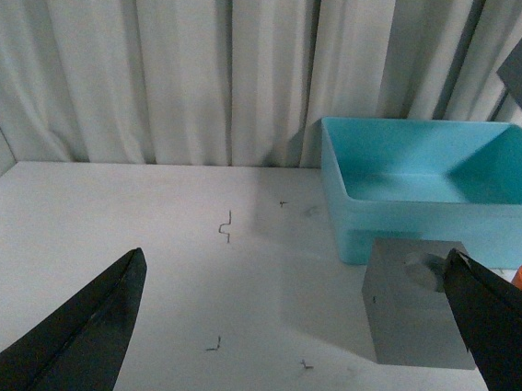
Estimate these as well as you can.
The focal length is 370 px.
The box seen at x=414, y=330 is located 0.277 metres from the end effector's fingertips.
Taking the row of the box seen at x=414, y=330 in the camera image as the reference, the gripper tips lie above it.
